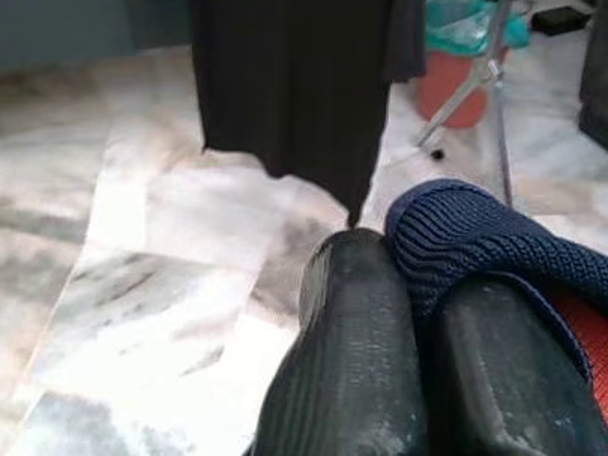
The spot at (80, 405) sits 98 centimetres from the camera.
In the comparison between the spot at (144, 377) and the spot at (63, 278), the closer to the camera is the spot at (144, 377).
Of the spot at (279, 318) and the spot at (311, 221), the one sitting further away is the spot at (311, 221).
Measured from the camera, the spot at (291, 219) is 128 centimetres away.
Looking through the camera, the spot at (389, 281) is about 7 centimetres away.
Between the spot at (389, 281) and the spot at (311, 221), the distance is 120 centimetres.
